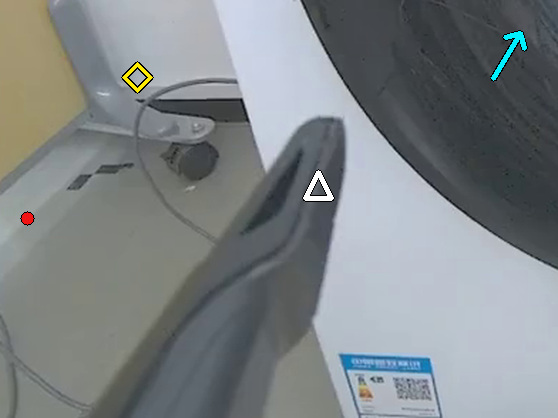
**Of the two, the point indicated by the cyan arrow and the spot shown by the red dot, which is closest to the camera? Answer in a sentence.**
That would be the point indicated by the cyan arrow.

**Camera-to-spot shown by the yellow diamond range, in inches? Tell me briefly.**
45.3in from the camera.

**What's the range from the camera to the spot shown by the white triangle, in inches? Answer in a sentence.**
I'd say 3.8in.

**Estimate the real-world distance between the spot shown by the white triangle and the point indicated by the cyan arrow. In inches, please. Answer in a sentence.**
That's roughly 10.8in.

